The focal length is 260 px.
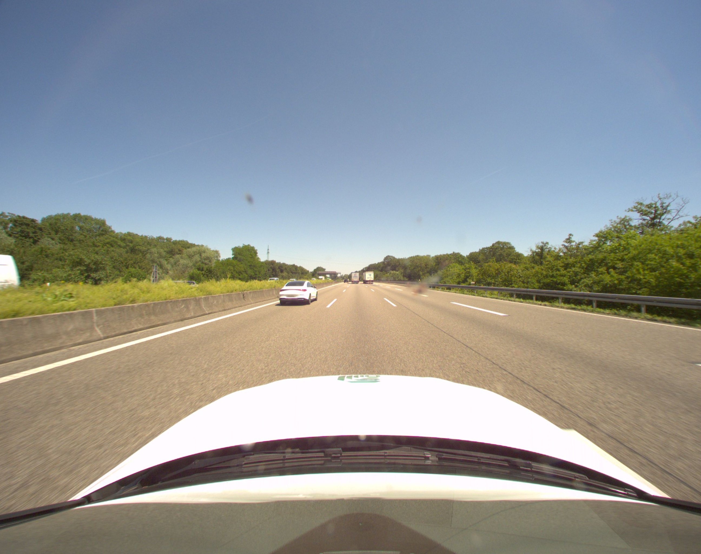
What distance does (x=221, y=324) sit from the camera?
30.3ft

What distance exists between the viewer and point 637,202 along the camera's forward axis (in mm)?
36049

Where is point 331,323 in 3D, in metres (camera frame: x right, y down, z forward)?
(-0.83, 1.63, 8.95)

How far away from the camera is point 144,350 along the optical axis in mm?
5887

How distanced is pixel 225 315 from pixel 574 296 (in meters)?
16.3

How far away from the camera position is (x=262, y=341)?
6.55 meters

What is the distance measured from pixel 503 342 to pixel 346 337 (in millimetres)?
3740

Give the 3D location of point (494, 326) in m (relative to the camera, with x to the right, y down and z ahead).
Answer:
(4.24, 1.53, 7.99)

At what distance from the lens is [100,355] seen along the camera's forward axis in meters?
5.56

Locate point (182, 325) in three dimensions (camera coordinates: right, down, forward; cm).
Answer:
(-602, 171, 910)

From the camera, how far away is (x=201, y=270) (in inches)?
2201

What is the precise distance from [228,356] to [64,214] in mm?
105642

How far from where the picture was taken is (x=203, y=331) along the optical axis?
802 centimetres

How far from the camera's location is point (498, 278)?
90.1 ft

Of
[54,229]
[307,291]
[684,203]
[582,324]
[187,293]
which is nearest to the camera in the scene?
[582,324]

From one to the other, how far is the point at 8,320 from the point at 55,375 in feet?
8.18

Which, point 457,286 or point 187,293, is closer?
point 187,293

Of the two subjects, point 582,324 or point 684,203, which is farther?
point 684,203

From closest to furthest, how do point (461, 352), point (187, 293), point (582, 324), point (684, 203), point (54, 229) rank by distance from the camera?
point (461, 352) < point (582, 324) < point (187, 293) < point (684, 203) < point (54, 229)

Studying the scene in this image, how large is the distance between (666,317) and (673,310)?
1.59 feet

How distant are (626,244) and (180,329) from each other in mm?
21960

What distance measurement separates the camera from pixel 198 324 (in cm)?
928

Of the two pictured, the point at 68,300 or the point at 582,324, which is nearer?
the point at 68,300
